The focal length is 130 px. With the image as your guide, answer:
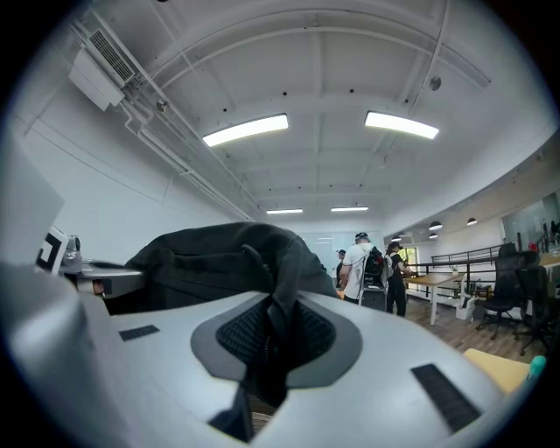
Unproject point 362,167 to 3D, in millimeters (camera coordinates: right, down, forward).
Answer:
(2375, -1716, 3392)

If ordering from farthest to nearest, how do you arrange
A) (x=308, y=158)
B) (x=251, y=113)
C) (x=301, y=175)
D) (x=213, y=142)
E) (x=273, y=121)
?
(x=301, y=175) > (x=308, y=158) > (x=251, y=113) > (x=213, y=142) > (x=273, y=121)

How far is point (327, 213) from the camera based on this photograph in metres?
5.479

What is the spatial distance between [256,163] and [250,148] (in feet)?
1.685

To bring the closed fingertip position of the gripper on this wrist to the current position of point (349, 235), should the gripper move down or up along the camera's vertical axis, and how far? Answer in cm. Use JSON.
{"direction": "down", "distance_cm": 39.1}

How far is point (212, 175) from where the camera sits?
3154mm

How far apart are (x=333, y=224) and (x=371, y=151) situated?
3.179 metres

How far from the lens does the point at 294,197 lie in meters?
4.826

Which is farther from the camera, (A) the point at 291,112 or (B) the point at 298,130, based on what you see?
(B) the point at 298,130

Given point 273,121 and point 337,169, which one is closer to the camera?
point 273,121

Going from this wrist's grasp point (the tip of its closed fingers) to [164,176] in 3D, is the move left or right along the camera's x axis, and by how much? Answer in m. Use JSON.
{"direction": "left", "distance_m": 2.392}

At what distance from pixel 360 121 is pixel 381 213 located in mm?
4369

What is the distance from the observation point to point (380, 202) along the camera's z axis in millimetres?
5092

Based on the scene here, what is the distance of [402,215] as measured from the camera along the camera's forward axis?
3.590 meters

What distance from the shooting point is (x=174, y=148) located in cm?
195.7

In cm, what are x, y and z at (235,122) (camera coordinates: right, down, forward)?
(-92.8, -203.7, 213.0)

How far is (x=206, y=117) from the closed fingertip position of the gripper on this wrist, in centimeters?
318.8

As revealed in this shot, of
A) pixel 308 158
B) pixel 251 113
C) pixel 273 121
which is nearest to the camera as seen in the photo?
pixel 273 121

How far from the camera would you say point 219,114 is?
190.7cm

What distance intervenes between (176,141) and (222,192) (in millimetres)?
1855

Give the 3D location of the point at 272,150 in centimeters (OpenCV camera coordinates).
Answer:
(-26.1, -188.5, 307.8)

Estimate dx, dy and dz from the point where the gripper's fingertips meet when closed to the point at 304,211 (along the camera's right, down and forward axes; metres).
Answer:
(0.931, -0.655, 5.558)

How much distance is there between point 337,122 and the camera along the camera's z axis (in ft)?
7.047

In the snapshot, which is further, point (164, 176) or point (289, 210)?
point (289, 210)

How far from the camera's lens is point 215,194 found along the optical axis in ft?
10.078

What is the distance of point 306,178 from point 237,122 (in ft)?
8.814

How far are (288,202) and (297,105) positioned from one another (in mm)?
3837
